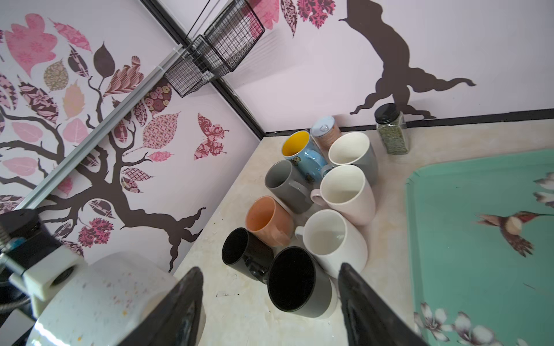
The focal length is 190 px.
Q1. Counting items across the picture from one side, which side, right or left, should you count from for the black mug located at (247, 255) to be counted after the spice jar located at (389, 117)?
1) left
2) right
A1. 2

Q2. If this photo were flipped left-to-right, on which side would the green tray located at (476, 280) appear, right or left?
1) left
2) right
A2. 1

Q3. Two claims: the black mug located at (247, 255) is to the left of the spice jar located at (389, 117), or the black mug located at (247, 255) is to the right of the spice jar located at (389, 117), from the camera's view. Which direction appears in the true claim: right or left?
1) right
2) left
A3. 2

